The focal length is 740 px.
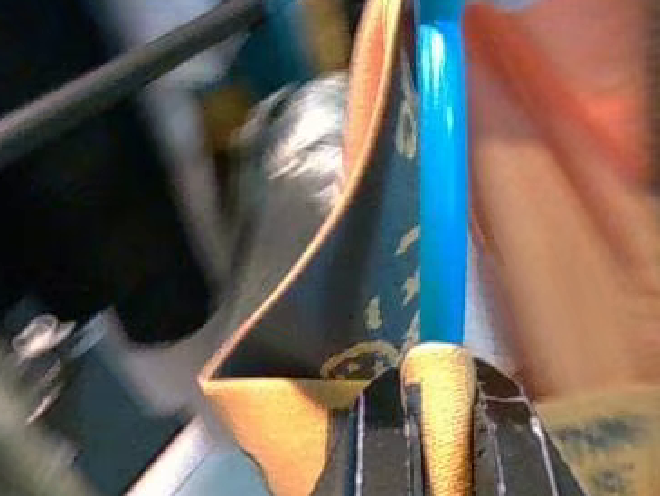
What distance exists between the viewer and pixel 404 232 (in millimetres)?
117

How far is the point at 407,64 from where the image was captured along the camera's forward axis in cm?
12.0

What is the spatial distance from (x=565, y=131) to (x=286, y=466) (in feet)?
0.351

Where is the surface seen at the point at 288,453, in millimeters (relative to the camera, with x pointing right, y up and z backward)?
(-6, -30, -108)

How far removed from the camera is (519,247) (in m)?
0.171

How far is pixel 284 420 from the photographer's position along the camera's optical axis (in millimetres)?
107

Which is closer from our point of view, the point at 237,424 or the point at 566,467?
the point at 566,467

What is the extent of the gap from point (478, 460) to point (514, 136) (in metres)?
0.102

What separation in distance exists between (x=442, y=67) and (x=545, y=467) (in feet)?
0.201

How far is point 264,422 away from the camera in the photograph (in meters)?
0.108

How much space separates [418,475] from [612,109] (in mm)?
125

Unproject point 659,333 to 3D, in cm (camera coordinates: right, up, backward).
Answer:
(8.4, -2.2, -18.2)

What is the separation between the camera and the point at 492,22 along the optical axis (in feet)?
0.496

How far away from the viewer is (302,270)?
11.2 centimetres

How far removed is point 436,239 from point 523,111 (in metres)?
0.073

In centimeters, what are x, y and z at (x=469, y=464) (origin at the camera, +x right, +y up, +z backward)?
(1.6, -2.5, -8.3)

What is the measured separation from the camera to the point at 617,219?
181 mm

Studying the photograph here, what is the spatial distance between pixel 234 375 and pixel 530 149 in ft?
0.309

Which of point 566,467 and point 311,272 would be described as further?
point 311,272

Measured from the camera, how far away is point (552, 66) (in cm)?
16.3
